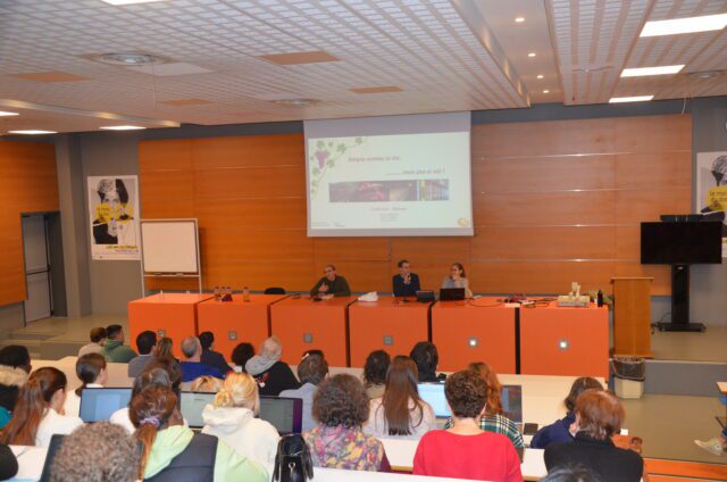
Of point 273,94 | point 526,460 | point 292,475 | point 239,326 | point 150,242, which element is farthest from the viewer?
point 150,242

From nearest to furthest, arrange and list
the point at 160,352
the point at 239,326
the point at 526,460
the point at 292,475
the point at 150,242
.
the point at 292,475, the point at 526,460, the point at 160,352, the point at 239,326, the point at 150,242

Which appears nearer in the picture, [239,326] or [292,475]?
[292,475]

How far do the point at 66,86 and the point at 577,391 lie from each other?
517 centimetres

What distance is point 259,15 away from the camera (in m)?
3.99

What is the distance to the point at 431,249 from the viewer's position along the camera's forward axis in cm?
1063

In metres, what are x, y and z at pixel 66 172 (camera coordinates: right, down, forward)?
(-5.25, -1.21, 12.08)

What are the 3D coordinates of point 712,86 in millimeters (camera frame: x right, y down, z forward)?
(4150, -1829, 8125)

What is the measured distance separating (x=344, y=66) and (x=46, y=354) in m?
7.45

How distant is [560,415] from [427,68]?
3110 millimetres

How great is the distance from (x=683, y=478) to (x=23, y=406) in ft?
16.3

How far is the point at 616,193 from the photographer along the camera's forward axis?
9.91 meters

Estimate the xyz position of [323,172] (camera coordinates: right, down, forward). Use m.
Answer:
(-0.63, -1.07, 10.60)

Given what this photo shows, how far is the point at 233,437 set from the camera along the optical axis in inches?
135

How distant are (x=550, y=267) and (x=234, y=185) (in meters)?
5.29

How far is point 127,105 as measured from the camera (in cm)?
761

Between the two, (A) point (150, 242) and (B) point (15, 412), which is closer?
(B) point (15, 412)

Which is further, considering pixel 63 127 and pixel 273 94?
pixel 63 127

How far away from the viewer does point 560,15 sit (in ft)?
14.3

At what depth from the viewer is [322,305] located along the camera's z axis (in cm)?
845

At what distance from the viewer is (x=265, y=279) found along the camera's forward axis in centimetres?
1151

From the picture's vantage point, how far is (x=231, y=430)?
342 cm

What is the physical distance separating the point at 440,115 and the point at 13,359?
662 cm
